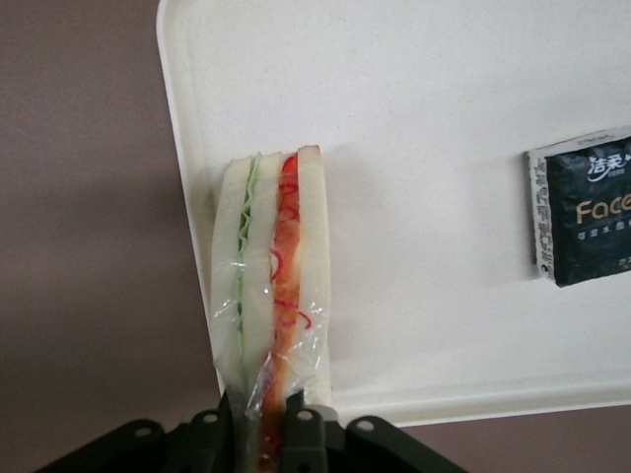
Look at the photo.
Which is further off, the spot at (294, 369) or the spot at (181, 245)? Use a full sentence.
Of the pair the spot at (294, 369) and the spot at (181, 245), the one farther out is the spot at (181, 245).
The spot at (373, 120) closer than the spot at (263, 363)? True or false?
False
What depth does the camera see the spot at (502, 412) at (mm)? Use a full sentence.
The camera is separated from the spot at (502, 412) by 255 mm.
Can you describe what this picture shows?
A black gripper is at a sandwich in clear plastic wrap on a white tray, with a dark packet with gold lettering to the right and a brownish surface underneath.
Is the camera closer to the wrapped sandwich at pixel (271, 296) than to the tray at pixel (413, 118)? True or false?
True
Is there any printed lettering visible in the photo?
Yes, there is printed lettering in view.
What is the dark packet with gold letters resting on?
A white tray
